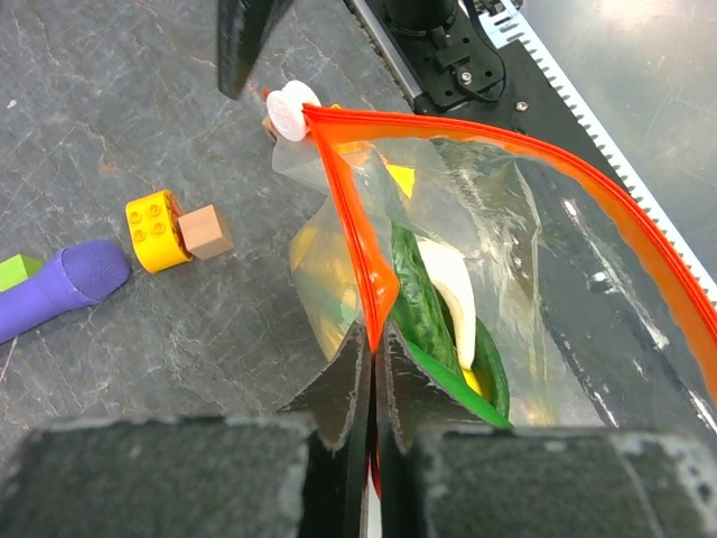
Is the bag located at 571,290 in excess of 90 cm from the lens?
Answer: No
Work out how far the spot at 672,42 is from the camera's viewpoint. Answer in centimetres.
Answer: 41.4 cm
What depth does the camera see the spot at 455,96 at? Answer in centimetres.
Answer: 41.6 cm
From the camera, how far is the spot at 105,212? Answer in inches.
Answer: 17.0 in
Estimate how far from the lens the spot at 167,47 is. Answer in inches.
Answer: 18.6 in
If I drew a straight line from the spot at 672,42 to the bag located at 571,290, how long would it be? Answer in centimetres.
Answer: 25.1 cm
